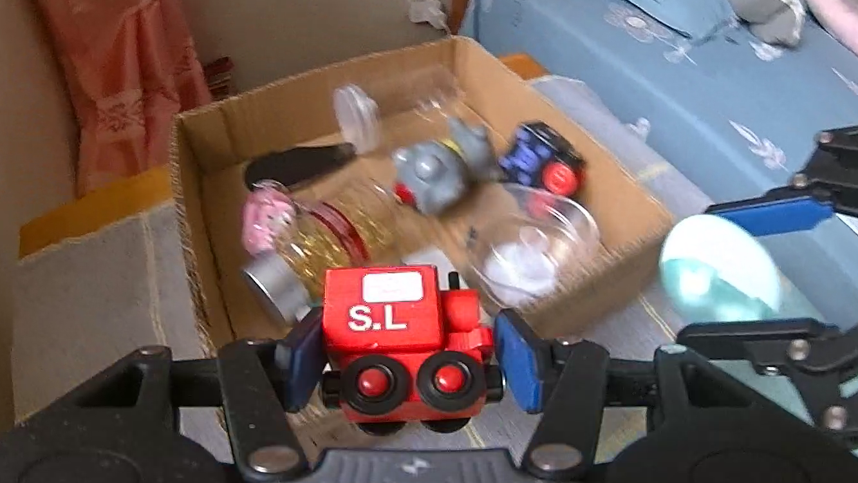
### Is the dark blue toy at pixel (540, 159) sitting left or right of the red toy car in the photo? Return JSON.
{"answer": "right"}

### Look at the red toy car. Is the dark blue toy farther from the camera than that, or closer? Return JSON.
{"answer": "farther"}

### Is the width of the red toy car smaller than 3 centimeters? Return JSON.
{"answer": false}

